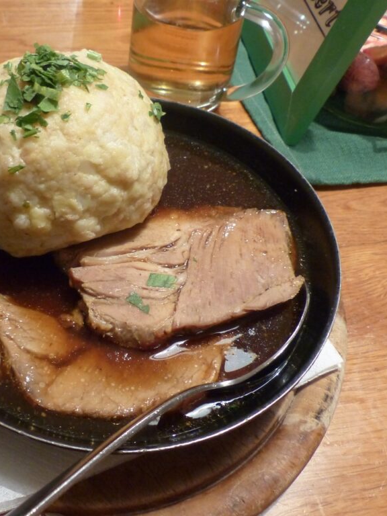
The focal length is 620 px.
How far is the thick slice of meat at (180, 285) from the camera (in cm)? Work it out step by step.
Edge pixels: (82, 302), (291, 234)
Real size ≈ 11.7 cm
Size in the image = √((291 - 82)² + (302 - 234)²) = 220 px
Depth = focal length · real size / size in the image = 620 · 11.7 / 220 = 33.0 cm
